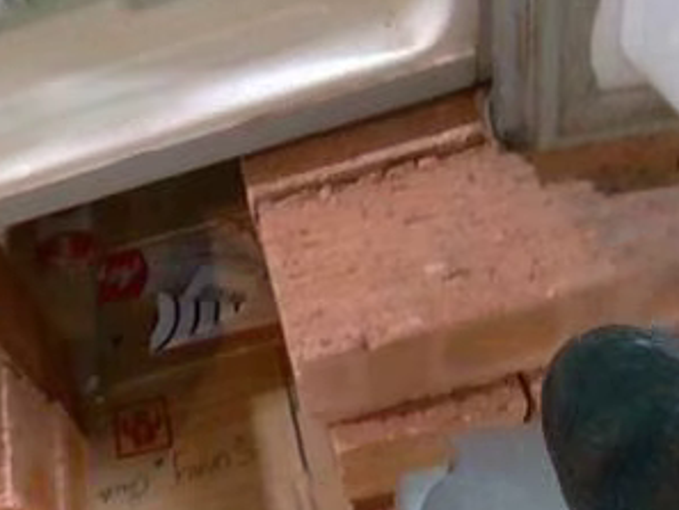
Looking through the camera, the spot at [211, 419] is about 0.559 m away.
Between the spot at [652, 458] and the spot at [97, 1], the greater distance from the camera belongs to the spot at [97, 1].
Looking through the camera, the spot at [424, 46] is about 0.388 m away.
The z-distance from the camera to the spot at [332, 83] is 0.393 m.
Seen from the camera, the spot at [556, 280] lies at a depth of 0.359 m.
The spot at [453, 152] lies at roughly 0.408 m from the camera.
